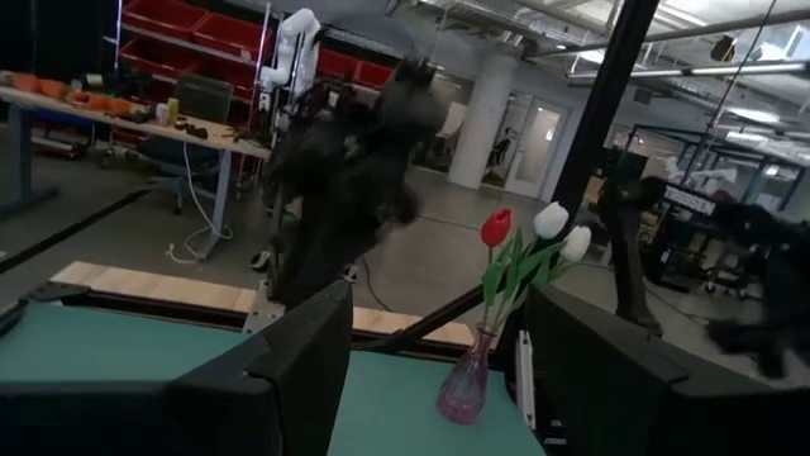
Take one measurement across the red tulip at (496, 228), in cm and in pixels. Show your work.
True size ~ 4.7 cm
Edge pixels: (483, 241), (511, 214)
Apparent size = sqrt((511 - 483)**2 + (241 - 214)**2) = 39 px
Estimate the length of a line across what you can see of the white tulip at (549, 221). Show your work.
True size ~ 4.6 cm
Edge pixels: (537, 234), (563, 208)
Apparent size = sqrt((563 - 537)**2 + (234 - 208)**2) = 37 px
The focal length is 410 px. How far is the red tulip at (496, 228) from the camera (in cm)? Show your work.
Depth = focal length * true size / apparent size = 410 * 4.7 / 39 = 49.4 cm
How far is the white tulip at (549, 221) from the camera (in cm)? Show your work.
Depth = focal length * true size / apparent size = 410 * 4.6 / 37 = 51.0 cm
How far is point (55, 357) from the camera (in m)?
0.51
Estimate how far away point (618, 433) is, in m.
0.07
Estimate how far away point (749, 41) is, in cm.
418.8
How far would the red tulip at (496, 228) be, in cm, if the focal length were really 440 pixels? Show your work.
Depth = focal length * true size / apparent size = 440 * 4.7 / 39 = 53.0 cm
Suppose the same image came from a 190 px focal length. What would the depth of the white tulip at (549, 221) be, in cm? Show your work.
Depth = focal length * true size / apparent size = 190 * 4.6 / 37 = 23.6 cm
